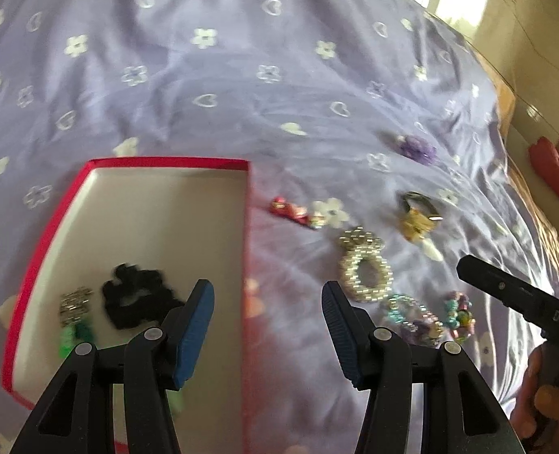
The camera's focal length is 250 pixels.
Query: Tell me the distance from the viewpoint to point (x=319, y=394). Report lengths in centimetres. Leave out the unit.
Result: 15.8
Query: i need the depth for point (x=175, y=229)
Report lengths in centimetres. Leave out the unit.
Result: 23.4
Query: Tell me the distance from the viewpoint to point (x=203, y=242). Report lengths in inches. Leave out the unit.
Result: 9.1
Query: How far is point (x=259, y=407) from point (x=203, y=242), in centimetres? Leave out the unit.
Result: 15.5
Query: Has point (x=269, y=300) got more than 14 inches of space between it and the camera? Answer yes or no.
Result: No.
